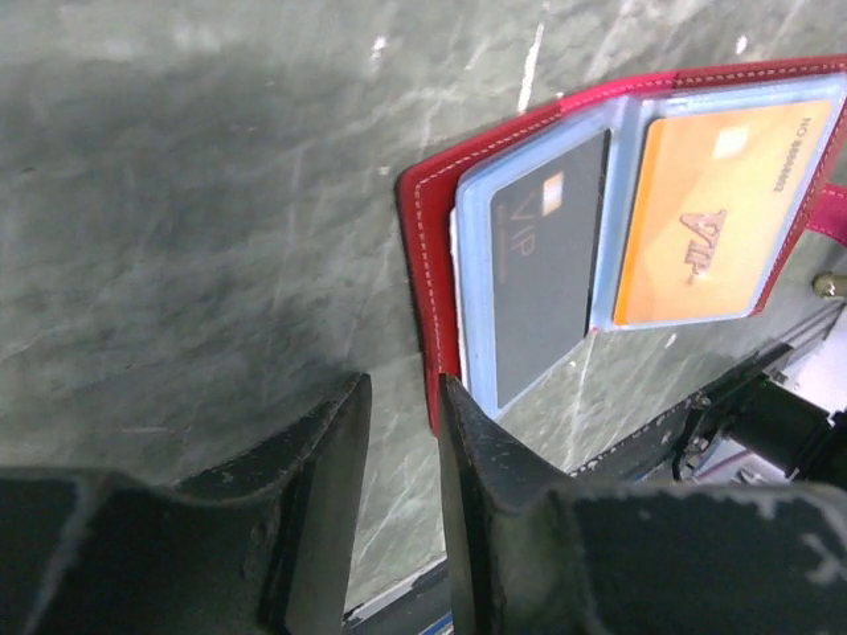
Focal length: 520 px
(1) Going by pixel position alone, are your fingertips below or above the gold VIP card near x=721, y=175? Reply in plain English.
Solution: In the image, the fingertips are below the gold VIP card near x=721, y=175.
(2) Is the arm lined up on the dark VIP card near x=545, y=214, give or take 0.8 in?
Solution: no
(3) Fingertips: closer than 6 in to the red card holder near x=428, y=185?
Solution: yes
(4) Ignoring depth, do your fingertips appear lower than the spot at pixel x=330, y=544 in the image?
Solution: No.
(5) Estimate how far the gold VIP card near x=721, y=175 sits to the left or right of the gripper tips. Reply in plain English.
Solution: 3.8 in right, approximately.
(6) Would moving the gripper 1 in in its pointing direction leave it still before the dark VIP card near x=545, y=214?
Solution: yes
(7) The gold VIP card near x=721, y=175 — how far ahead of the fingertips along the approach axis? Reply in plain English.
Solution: 2.5 in along the approach axis.
